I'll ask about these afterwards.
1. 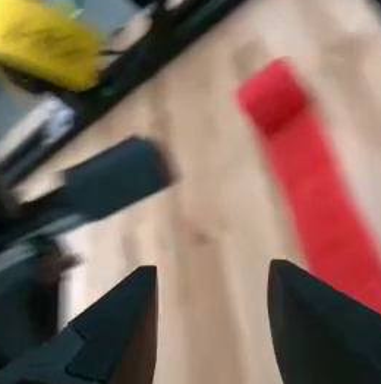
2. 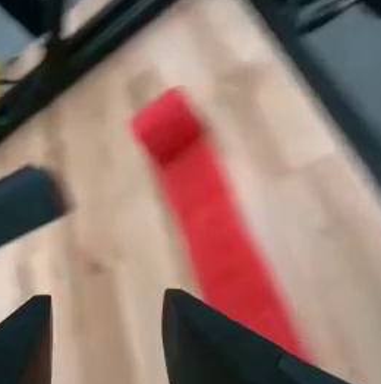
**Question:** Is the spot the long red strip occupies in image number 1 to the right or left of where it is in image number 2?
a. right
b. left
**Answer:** a

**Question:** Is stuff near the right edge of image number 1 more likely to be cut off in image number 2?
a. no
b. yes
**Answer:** a

